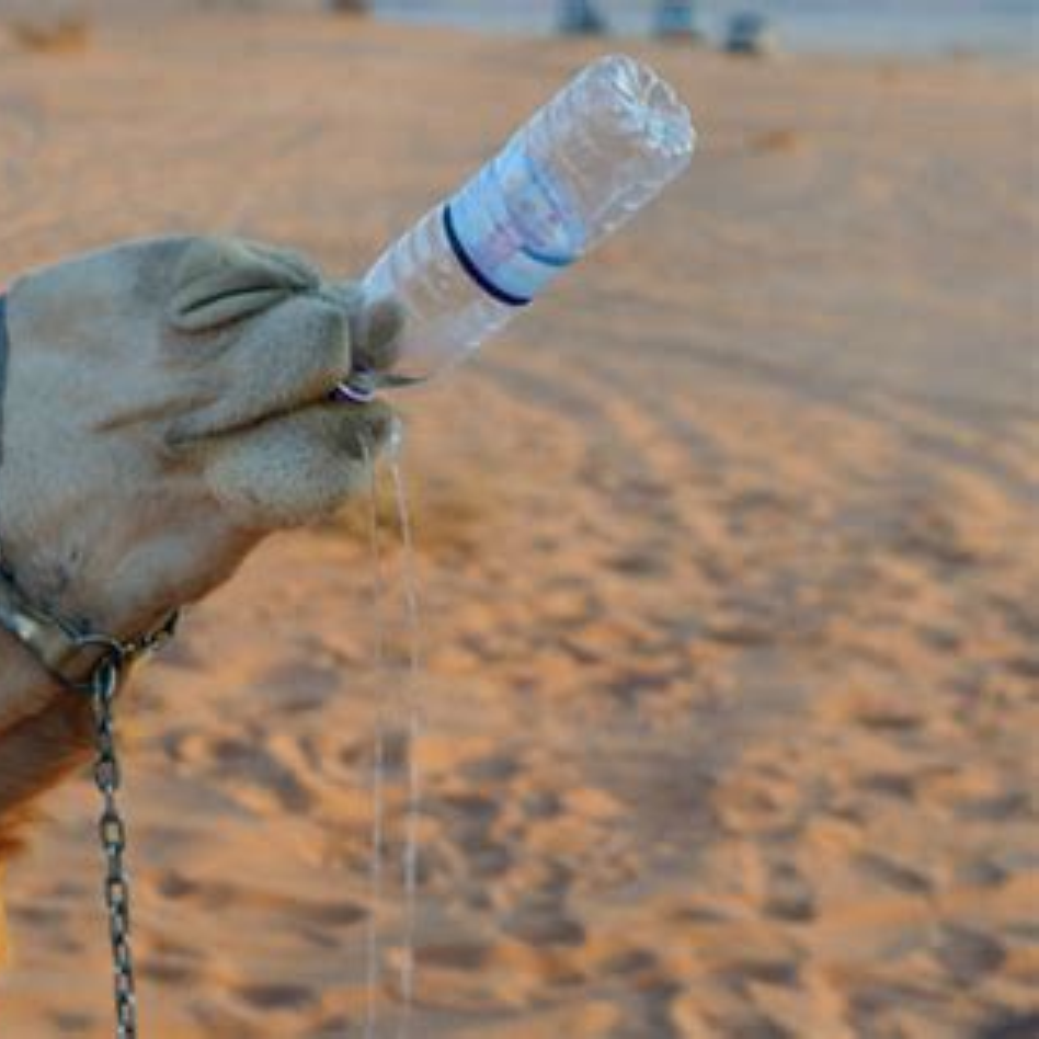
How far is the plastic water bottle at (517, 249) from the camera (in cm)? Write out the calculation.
Edge pixels: (339, 390), (674, 89)
Physical size ~ 37.8 cm
Size in the image = sqrt((674 - 339)**2 + (390 - 89)**2) = 450 px
Focal length ~ 2300 px
Distance from the camera = focal length * physical size / size in the image = 2300 * 37.8 / 450 = 193.2 cm
